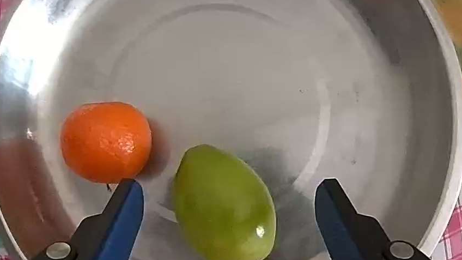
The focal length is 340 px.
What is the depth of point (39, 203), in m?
0.144
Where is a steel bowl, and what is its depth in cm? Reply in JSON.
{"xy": [262, 30], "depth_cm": 17.3}
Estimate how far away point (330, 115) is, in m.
0.161
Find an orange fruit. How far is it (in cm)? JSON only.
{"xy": [105, 141], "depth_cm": 12.5}
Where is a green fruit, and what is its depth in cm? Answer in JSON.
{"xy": [223, 205], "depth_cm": 12.0}
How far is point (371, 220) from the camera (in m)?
0.084
